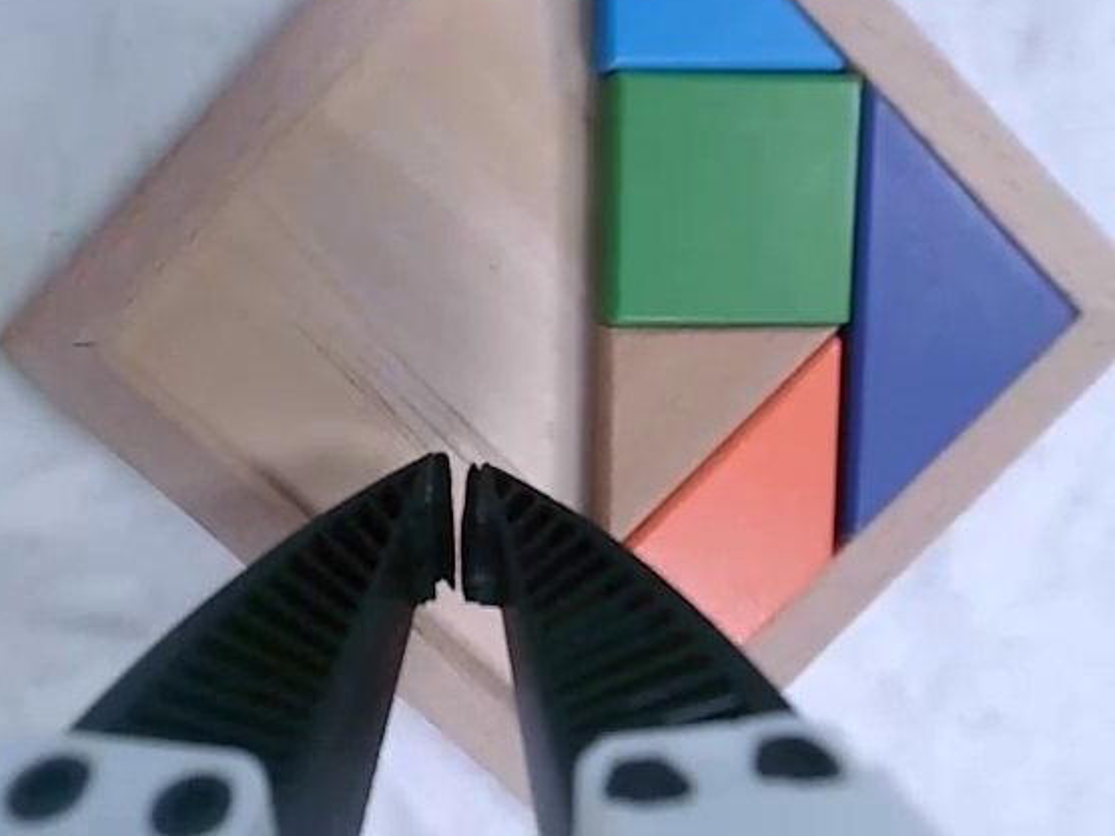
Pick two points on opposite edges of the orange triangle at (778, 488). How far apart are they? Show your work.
Real size: about 2.3 cm
Edge pixels: (730, 439), (833, 544)
Apparent size = sqrt((833 - 730)^2 + (544 - 439)^2) = 147 px
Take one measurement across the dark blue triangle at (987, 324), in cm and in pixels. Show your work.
Real size: about 3.3 cm
Edge pixels: (852, 314), (1066, 330)
Apparent size = sqrt((1066 - 852)^2 + (330 - 314)^2) = 215 px
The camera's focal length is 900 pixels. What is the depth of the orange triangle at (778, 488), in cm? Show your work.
Distance from the camera = focal length * real size / apparent size = 900 * 2.3 / 147 = 14.1 cm
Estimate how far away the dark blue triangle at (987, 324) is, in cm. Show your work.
Distance from the camera = focal length * real size / apparent size = 900 * 3.3 / 215 = 13.8 cm
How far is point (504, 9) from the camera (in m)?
0.13
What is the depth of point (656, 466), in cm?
13.2
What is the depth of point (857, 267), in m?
0.13
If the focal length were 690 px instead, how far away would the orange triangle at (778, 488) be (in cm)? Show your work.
Distance from the camera = focal length * real size / apparent size = 690 * 2.3 / 147 = 10.8 cm
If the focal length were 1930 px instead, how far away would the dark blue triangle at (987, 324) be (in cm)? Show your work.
Distance from the camera = focal length * real size / apparent size = 1930 * 3.3 / 215 = 29.6 cm
